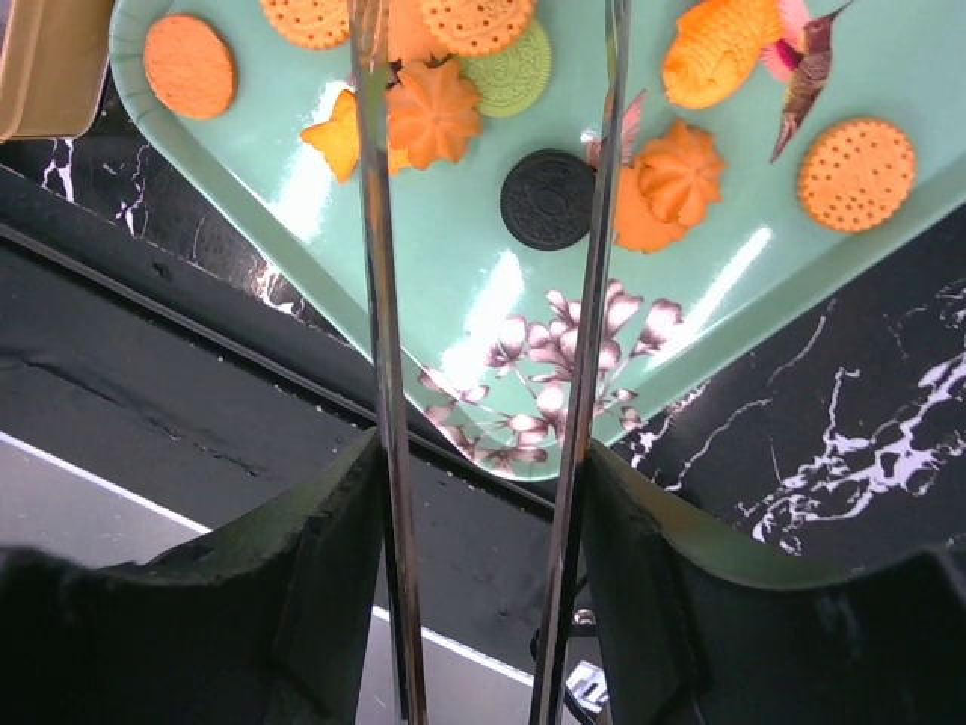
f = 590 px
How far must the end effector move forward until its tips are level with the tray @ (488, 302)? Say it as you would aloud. fourteen centimetres
